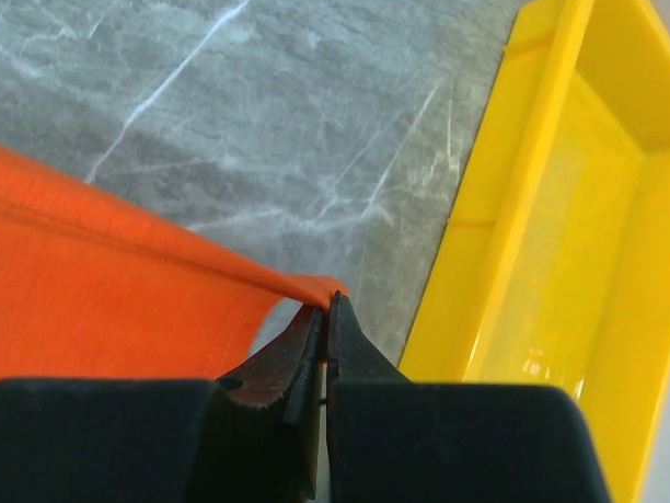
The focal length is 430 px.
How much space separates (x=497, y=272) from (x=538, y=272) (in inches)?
5.48

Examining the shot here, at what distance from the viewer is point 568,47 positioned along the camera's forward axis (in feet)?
0.784

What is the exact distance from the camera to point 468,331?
22.0 centimetres

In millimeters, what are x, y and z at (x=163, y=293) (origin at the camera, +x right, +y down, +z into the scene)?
(-72, 18, 183)

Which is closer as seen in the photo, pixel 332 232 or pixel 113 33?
pixel 113 33

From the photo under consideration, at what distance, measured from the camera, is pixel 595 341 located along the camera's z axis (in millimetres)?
386

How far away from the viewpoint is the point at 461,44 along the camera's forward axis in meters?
0.278

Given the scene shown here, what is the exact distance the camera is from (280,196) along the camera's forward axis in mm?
220

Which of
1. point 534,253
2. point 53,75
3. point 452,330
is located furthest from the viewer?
point 534,253

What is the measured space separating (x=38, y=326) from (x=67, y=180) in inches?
2.21

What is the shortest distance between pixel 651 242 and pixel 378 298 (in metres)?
0.292

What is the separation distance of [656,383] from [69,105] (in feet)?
1.442

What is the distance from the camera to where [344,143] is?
23.7 centimetres

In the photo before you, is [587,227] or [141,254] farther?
[587,227]

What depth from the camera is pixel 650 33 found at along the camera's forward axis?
290 mm

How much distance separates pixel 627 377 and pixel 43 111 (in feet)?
1.448

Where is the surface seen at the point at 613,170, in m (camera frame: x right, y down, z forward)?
(0.255, -0.074, 0.385)

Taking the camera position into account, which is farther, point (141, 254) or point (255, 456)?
point (141, 254)

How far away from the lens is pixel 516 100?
0.264m

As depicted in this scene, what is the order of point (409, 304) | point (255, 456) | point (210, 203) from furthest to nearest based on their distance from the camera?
point (409, 304) > point (210, 203) > point (255, 456)

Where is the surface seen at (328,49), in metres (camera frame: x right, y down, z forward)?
(-0.003, -0.107, 0.228)

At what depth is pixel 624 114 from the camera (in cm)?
36.8

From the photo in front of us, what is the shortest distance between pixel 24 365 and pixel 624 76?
42.3 cm
